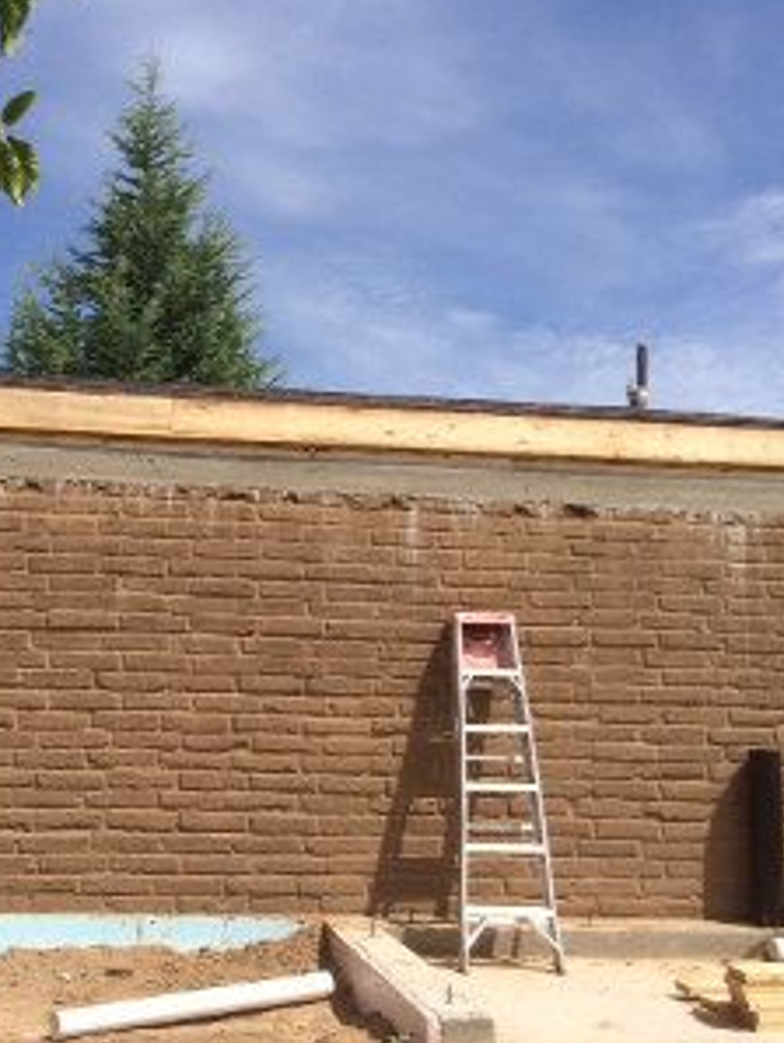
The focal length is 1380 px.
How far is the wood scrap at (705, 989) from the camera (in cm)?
685.2
